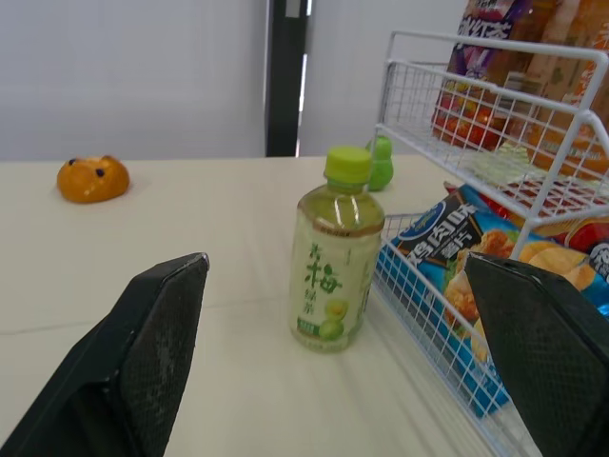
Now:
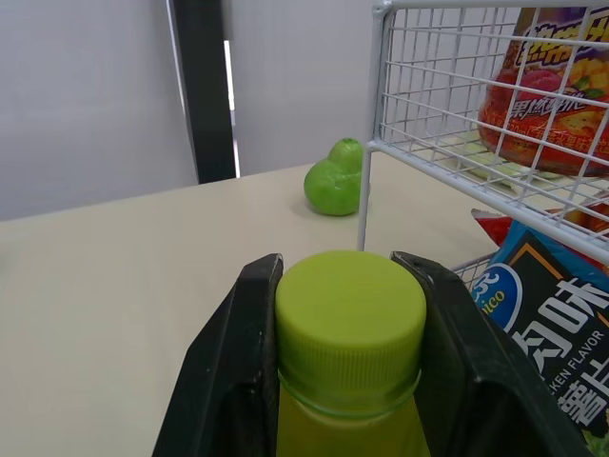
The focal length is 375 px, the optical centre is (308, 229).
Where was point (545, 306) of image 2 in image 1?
[450, 214]
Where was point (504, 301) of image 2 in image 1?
[435, 215]
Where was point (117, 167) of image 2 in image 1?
[209, 140]
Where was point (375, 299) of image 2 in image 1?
[352, 156]
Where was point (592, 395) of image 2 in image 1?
[455, 246]
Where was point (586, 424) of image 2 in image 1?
[449, 257]
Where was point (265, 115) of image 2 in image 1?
[324, 116]
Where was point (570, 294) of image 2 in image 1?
[462, 209]
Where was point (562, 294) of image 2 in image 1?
[459, 209]
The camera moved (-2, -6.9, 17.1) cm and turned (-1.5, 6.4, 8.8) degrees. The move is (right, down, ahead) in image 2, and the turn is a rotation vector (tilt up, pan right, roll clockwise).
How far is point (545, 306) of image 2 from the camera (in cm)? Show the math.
In image 1: (450, 214)
Lens distortion: small
Without the rotation = (450, 214) rotated by (1.5, -6.4, -8.8) degrees = (400, 187)
Disparity in x = 400 - 545 = -145 px
Pixels from centre = 400 - 308 = 92 px
Depth = (focal length · move right - pixels from centre · move ahead) / disparity = (375 · (-2) - 92 · 17.1) / (-145) = (-750 - 1573.2) / (-145) = -2323.2 / (-145) = 16.0 cm
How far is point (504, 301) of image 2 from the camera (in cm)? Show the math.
In image 1: (435, 215)
Lens distortion: small
Without the rotation = (435, 215) rotated by (1.5, -6.4, -8.8) degrees = (386, 190)
Disparity in x = 386 - 504 = -118 px
Pixels from centre = 386 - 308 = 78 px
Depth = (focal length · move right - pixels from centre · move ahead) / disparity = (375 · (-2) - 78 · 17.1) / (-118) = (-750 - 1333.8) / (-118) = -2083.8 / (-118) = 17.7 cm
